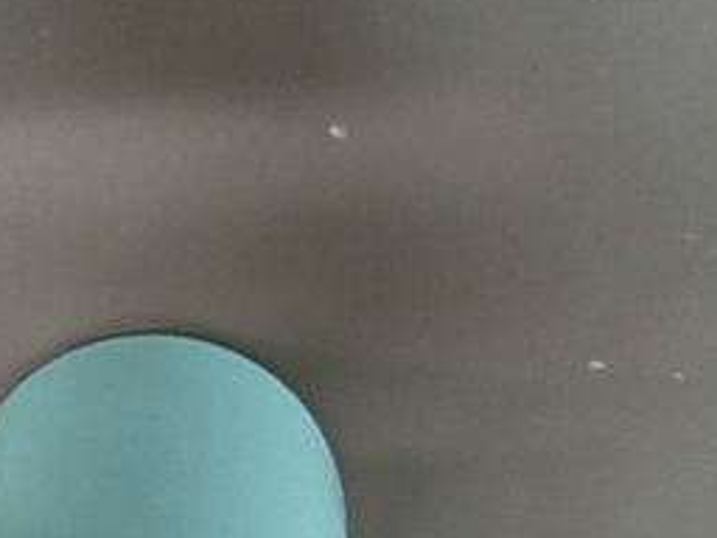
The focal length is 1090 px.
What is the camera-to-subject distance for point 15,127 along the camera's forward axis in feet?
0.54

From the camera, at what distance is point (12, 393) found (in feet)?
0.59

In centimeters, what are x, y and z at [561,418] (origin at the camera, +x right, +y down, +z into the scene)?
(3.5, 2.6, 19.7)

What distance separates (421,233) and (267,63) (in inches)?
1.50

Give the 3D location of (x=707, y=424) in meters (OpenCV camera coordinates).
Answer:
(0.061, 0.028, 0.201)

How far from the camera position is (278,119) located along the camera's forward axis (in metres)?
0.17

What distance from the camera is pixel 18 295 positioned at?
0.17 metres

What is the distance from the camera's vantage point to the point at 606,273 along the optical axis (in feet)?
0.62

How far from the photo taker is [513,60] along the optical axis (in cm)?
17.2

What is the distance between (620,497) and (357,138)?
3.34 inches

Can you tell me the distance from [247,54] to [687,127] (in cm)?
7.1

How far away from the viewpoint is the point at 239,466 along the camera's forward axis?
15.8cm

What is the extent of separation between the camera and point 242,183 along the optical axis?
173 millimetres

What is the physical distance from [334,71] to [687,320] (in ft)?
0.25

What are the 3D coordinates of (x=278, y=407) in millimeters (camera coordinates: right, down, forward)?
(-13, 23, 178)

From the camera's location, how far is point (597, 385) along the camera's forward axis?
19.6cm

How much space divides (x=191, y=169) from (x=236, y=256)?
0.054 feet
